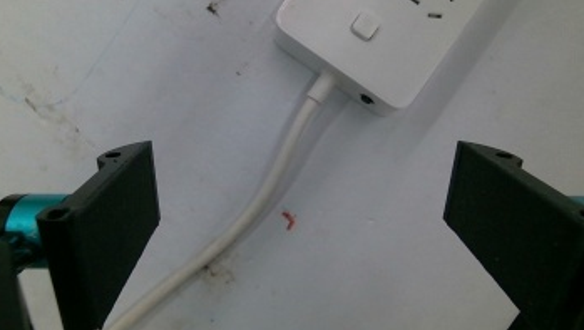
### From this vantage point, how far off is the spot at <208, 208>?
Approximately 21.7 cm.

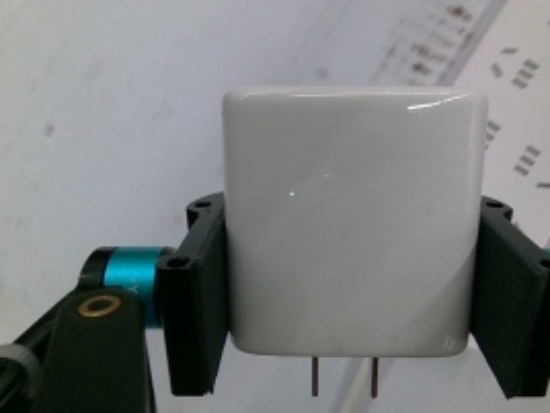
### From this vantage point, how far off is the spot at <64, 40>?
Approximately 29.6 cm.

